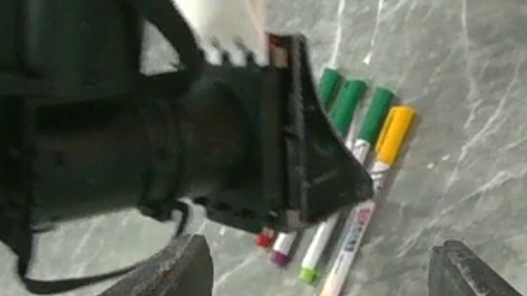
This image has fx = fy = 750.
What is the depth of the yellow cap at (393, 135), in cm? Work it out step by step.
Physical size ≈ 3.8 cm
Opposite edges: (382, 160), (406, 107)
Size in the image = √((406 - 382)² + (160 - 107)²) = 58 px
Distance = focal length · physical size / size in the image = 750 · 3.8 / 58 = 49.1 cm
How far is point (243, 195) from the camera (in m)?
0.372
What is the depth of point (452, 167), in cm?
45.8
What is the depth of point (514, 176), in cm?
42.9
